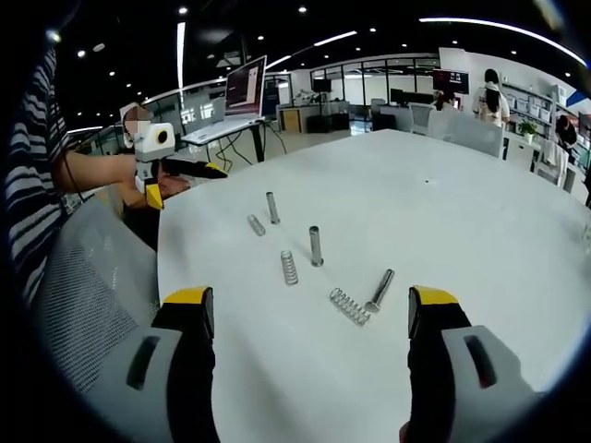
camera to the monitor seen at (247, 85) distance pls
65.2 centimetres
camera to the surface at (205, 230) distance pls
36.6 centimetres
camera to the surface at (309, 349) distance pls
15.7 centimetres
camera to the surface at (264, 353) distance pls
15.4 centimetres
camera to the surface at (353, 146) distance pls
80.9 centimetres
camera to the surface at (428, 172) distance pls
51.7 centimetres
